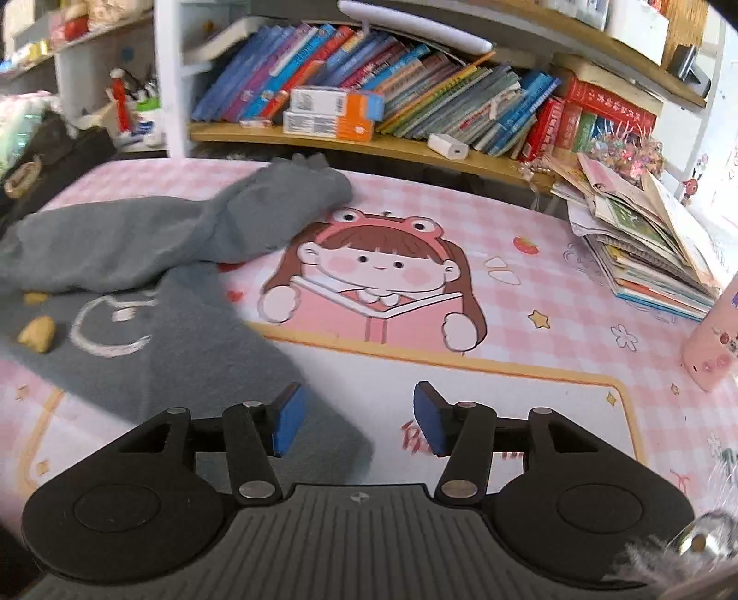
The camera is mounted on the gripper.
1. camera to the spot at (x=102, y=126) distance pls
54.2 cm
2. what depth is the spot at (x=563, y=83) at
43.9 cm
3. How do the spot at (x=334, y=418) and the spot at (x=484, y=435) compare, which is closer to the camera?
the spot at (x=484, y=435)
4. Give me the range from the camera to the spot at (x=623, y=313).
34.2 cm
5. Figure out whether the spot at (x=297, y=269) or the spot at (x=526, y=437) is nearer the camera.
the spot at (x=526, y=437)
